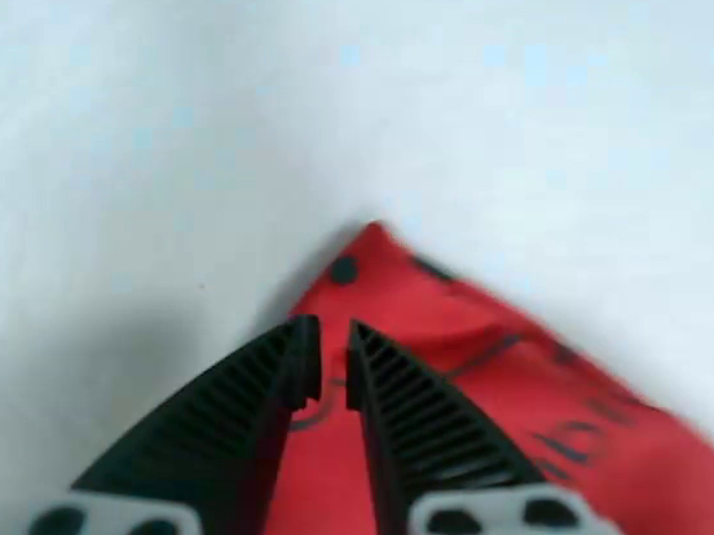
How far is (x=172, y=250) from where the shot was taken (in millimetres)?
173

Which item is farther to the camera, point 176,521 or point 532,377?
point 532,377

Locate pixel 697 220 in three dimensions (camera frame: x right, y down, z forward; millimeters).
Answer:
(112, -16, 193)

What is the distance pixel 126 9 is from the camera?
0.18m

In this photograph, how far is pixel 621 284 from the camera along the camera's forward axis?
18.7 cm

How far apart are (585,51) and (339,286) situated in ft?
0.38

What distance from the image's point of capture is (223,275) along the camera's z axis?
0.17 m

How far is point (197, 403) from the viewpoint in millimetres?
100

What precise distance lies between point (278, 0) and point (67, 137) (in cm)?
7.9

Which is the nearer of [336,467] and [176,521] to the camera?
[176,521]

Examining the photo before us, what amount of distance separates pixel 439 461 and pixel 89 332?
0.12m

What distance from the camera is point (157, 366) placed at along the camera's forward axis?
0.17 metres

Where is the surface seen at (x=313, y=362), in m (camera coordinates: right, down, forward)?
(-0.009, 0.021, 0.128)

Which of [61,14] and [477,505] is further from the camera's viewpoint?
[61,14]

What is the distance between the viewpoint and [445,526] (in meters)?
0.08

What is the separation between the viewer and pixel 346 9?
189mm

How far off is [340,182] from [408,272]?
0.04 meters

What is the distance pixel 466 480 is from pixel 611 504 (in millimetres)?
111

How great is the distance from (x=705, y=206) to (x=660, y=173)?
0.72 inches

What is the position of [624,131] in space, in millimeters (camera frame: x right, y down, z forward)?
(89, -45, 194)

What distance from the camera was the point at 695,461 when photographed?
17.6 cm
